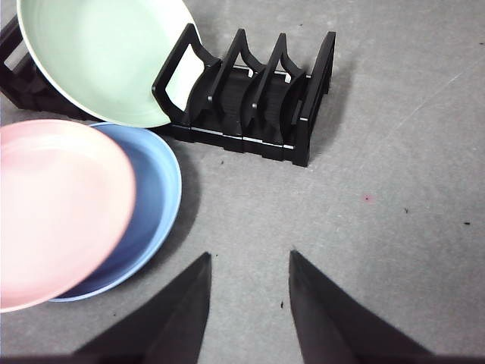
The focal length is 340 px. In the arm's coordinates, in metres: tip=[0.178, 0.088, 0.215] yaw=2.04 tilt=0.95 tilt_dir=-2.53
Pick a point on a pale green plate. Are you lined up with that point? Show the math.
Pale green plate: pixel (101, 51)
Spot straight below the gripper: (292, 341)
Gap right in the picture ~ -0.181 m
Gap up in the picture ~ 0.278 m
Picture right, in the arm's axes = (cos(yaw), sin(yaw)) = (cos(2.04), sin(2.04)) = (-0.452, 0.892)
Picture up, in the arm's axes = (-sin(yaw), cos(yaw)) = (-0.892, -0.452)
Move = gap right * picture right + gap up * picture up = -0.181 * (-0.452, 0.892) + 0.278 * (-0.892, -0.452) = (-0.166, -0.287) m
Goal = tip + move = (0.178, 0.088) + (-0.166, -0.287) = (0.012, -0.199) m
Distance to move = sqrt((-0.166)**2 + (-0.287)**2) = 0.332 m
Lined up (within 0.02 m)? 0.332 >= 0.02, so no
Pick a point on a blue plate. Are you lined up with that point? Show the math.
Blue plate: pixel (154, 161)
Spot straight below the gripper: (292, 341)
Gap right in the picture ~ -0.138 m
Gap up in the picture ~ 0.180 m
Picture right, in the arm's axes = (cos(yaw), sin(yaw)) = (cos(2.04), sin(2.04)) = (-0.452, 0.892)
Picture up, in the arm's axes = (-sin(yaw), cos(yaw)) = (-0.892, -0.452)
Move = gap right * picture right + gap up * picture up = -0.138 * (-0.452, 0.892) + 0.180 * (-0.892, -0.452) = (-0.098, -0.204) m
Goal = tip + move = (0.178, 0.088) + (-0.098, -0.204) = (0.080, -0.116) m
Distance to move = sqrt((-0.098)**2 + (-0.204)**2) = 0.226 m
Lined up (within 0.02 m)? 0.226 >= 0.02, so no
